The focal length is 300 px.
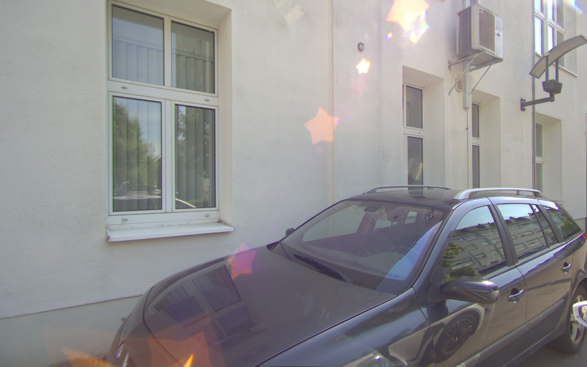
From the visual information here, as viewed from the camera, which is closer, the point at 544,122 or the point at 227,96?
the point at 227,96

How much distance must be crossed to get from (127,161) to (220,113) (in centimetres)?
124

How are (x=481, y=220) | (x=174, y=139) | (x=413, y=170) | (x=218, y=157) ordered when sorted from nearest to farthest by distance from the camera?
(x=481, y=220), (x=218, y=157), (x=174, y=139), (x=413, y=170)

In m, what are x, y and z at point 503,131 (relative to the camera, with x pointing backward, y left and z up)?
(-6.64, -4.59, 1.16)

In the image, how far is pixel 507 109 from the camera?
22.0ft

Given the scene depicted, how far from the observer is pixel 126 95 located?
3.04 m

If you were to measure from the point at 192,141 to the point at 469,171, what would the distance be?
6.16m

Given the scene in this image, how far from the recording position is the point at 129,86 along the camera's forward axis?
10.1ft

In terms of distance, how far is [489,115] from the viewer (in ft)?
21.5

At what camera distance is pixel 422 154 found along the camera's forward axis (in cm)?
565

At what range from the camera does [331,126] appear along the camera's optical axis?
3.85 meters

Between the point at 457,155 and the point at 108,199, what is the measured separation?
561 centimetres

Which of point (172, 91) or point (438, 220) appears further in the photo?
point (172, 91)

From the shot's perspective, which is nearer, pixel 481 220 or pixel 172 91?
pixel 481 220

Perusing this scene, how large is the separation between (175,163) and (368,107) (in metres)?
2.68

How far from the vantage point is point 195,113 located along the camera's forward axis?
3919mm

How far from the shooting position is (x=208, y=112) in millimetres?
3748

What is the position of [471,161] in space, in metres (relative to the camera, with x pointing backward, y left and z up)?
(-6.89, -4.03, 0.53)

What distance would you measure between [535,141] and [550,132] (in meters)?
0.44

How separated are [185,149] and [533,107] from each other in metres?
8.67

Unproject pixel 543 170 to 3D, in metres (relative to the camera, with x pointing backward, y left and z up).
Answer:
(-8.92, -7.34, 0.44)

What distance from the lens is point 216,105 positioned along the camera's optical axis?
3476 millimetres

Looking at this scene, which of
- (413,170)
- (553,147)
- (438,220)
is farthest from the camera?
(553,147)
